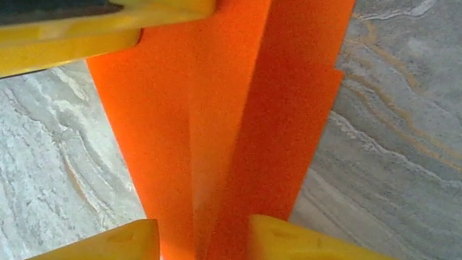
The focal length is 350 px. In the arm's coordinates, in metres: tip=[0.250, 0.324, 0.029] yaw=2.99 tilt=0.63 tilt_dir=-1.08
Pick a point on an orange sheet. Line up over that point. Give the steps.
Orange sheet: pixel (219, 103)
Spot straight below the gripper: (207, 231)
Gap right in the image ≈ 0.004 m
Gap up in the image ≈ 0.035 m
Image right, in the arm's axes = (cos(yaw), sin(yaw)) = (cos(2.99), sin(2.99)) = (-0.989, 0.151)
Image up, in the arm's axes = (-sin(yaw), cos(yaw)) = (-0.151, -0.989)
Move = gap right × image right + gap up × image up = 0.004 × (-0.989, 0.151) + 0.035 × (-0.151, -0.989) = (-0.009, -0.034) m
New position = tip + move = (0.250, 0.324) + (-0.009, -0.034) = (0.241, 0.290) m
Length of the move = √((-0.009)² + (-0.034)²) = 0.035 m
Lined up before the move (within 0.02 m)? 0.035 ≥ 0.02, so no
